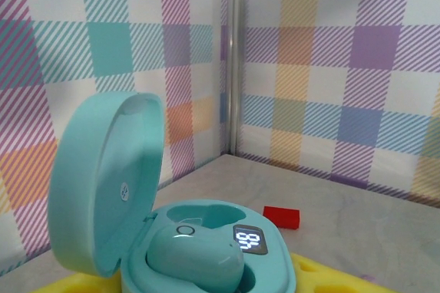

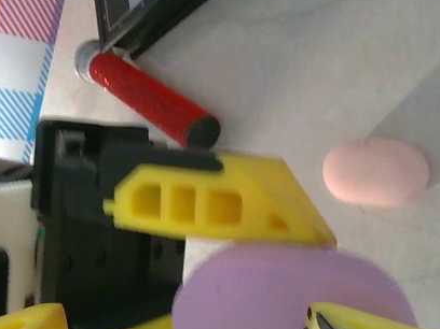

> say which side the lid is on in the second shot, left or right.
Right.
